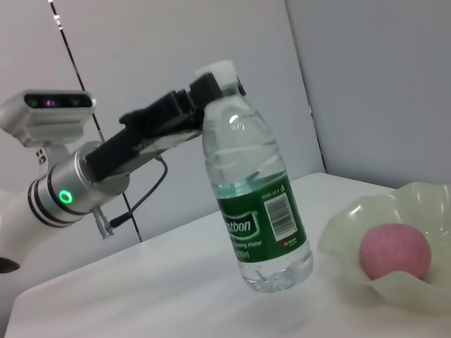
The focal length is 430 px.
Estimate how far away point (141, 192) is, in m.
0.774
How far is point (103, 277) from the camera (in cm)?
67.0
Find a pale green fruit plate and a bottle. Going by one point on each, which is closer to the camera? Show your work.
Pale green fruit plate: pixel (420, 205), depth ≈ 51.6 cm
Bottle: pixel (244, 165), depth ≈ 32.4 cm
Comparison: 32.4 < 51.6
Closer: bottle
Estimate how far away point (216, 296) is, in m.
0.514
